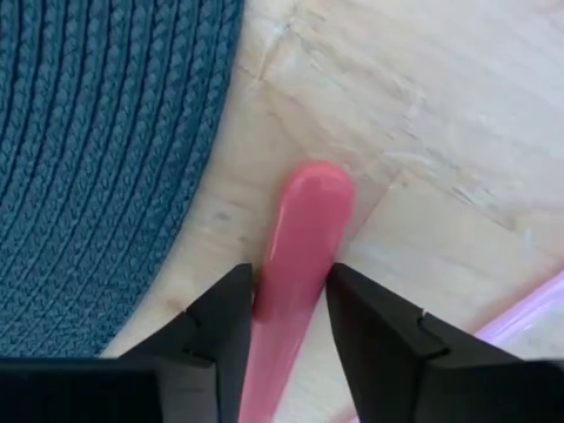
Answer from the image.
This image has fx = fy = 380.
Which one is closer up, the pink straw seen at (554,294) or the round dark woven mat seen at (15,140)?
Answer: the round dark woven mat
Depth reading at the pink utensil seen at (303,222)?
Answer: 97 millimeters
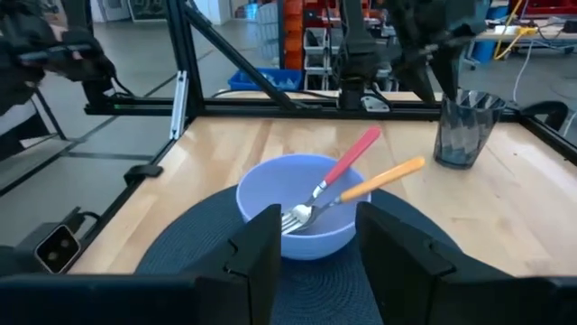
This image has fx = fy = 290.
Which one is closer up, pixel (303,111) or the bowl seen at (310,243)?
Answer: the bowl seen at (310,243)
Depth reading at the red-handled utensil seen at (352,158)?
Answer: 357 millimeters
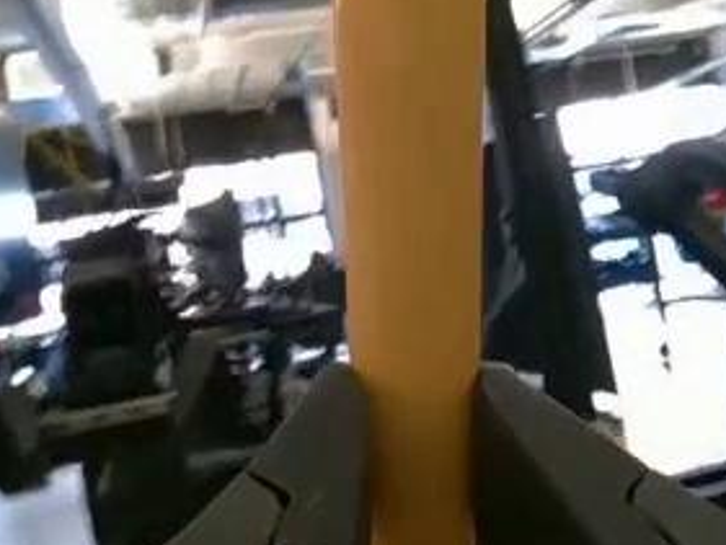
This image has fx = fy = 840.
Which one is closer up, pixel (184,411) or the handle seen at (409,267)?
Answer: the handle seen at (409,267)
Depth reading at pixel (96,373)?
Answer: 473 millimeters
